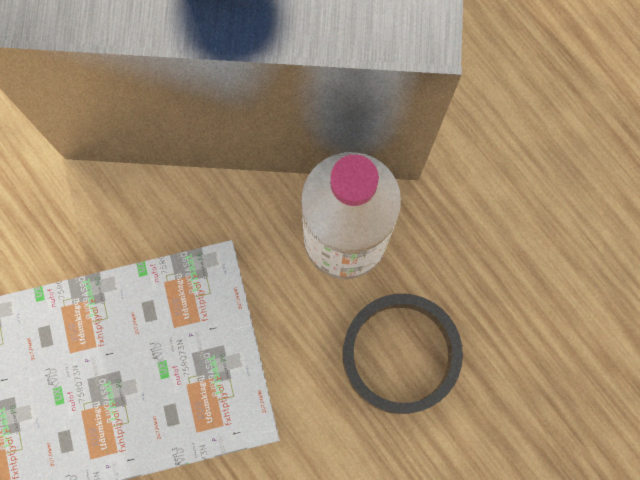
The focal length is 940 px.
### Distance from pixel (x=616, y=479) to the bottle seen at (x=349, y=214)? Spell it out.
thirty-two centimetres

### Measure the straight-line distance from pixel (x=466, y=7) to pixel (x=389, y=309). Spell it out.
twenty-seven centimetres

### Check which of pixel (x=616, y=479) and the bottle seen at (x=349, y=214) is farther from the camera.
pixel (x=616, y=479)

